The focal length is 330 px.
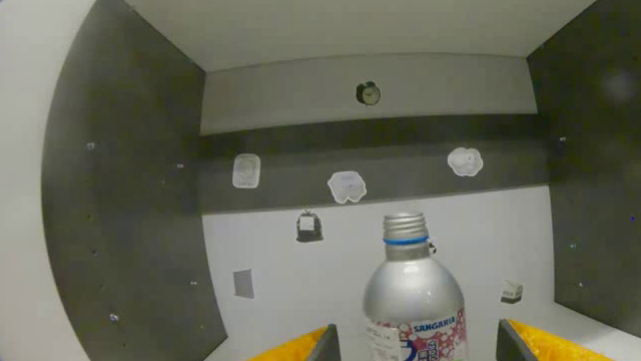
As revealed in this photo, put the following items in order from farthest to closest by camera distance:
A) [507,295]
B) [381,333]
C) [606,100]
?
[507,295] > [606,100] > [381,333]

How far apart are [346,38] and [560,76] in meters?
0.283

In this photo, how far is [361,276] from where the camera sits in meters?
0.380

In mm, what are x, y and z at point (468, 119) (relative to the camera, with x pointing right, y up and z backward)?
(191, 94, -383)

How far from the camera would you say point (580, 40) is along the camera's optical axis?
249 millimetres

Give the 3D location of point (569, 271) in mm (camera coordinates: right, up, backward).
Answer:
(315, -140, -309)

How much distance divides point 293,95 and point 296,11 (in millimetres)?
135

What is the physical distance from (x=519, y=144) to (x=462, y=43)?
0.179 metres

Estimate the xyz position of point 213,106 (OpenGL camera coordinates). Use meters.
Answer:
(-0.155, 0.113, -0.423)

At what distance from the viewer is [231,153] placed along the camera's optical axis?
41.4 cm

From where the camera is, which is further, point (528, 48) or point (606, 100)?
point (528, 48)

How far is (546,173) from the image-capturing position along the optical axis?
358 millimetres

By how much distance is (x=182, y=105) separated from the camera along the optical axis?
0.378 metres

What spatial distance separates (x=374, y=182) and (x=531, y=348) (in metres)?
0.309

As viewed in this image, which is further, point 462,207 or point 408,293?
point 462,207

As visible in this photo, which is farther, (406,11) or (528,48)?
(528,48)

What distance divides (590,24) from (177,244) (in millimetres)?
555

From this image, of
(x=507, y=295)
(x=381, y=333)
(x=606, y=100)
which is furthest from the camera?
(x=507, y=295)

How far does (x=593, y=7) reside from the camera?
0.683 feet

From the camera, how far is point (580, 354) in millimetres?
73

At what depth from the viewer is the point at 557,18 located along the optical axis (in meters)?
0.261

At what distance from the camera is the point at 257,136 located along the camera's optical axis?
1.352 feet

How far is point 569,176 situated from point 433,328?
0.319 m
